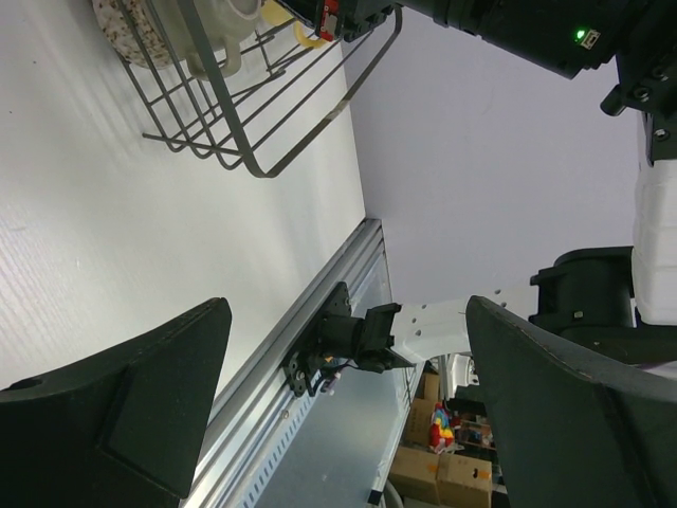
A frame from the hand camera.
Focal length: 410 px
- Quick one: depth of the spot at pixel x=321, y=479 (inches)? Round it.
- ~26 inches
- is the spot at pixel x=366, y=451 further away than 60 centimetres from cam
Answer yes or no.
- yes
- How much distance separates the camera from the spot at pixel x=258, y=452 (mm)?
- ~500 millimetres
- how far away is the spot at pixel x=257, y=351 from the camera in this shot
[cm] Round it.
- ~50 centimetres
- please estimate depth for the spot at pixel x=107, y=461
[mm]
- ~75 millimetres
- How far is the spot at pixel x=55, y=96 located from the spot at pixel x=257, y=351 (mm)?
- ~335 millimetres
